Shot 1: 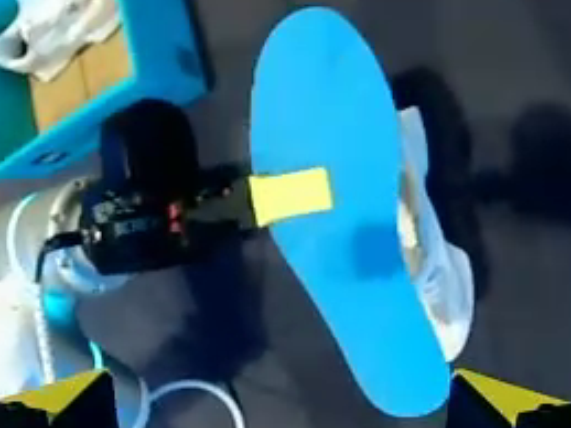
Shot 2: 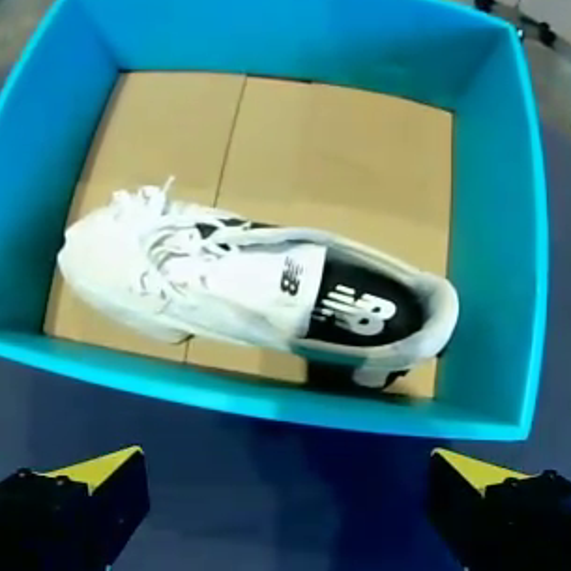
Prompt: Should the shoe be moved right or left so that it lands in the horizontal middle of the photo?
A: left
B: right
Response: B

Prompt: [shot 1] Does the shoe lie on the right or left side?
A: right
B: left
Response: A

